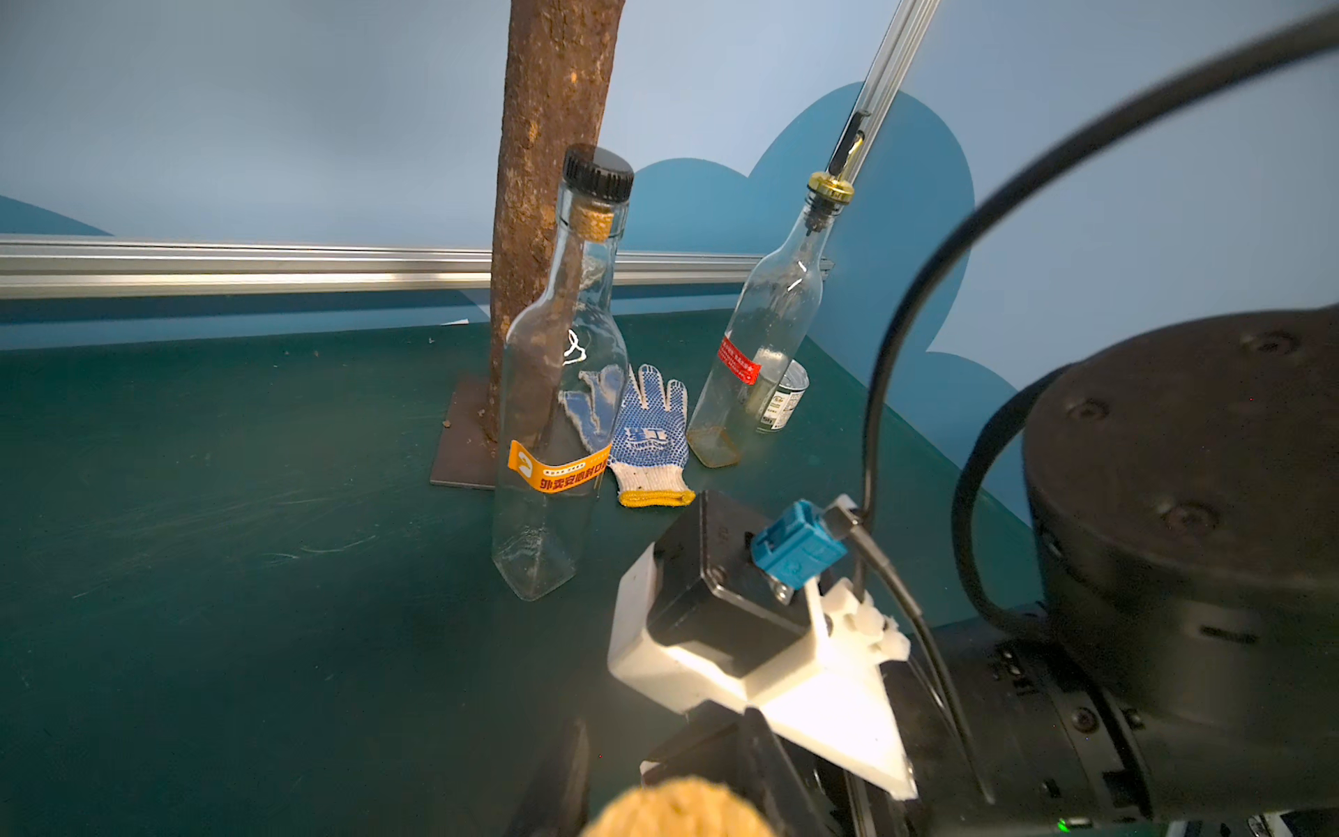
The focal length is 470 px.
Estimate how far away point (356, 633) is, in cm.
29.1
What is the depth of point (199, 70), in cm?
33.8
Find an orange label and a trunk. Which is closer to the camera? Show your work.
Orange label: at (551, 478), depth ≈ 25.9 cm
Trunk: at (565, 33), depth ≈ 22.9 cm
Compare the depths: 22.9 < 25.9
Closer to the camera: trunk
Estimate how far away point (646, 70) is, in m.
0.495
